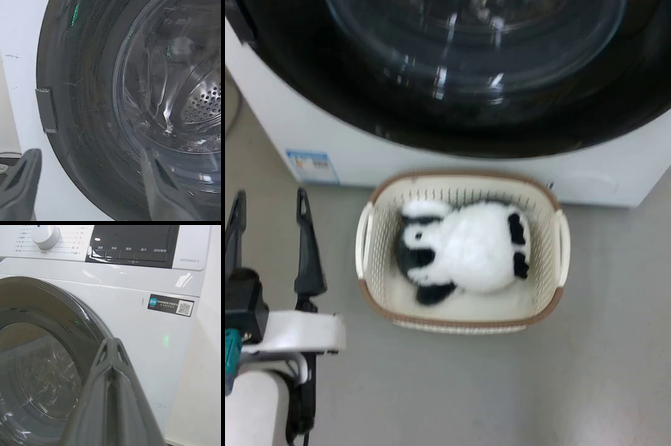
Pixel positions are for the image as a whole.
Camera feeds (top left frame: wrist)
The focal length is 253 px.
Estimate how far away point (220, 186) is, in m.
0.394
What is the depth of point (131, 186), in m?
0.387
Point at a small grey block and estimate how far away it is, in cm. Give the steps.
Pixel: (45, 111)
Endpoints: (43, 88), (50, 134)
Size in the image = √((50 − 43)² + (134 − 88)²) = 47 px
Physical size ≈ 6.2 cm
Depth = focal length × physical size / size in the image = 253 × 6.2 / 47 = 33.4 cm
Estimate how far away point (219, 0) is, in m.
0.296
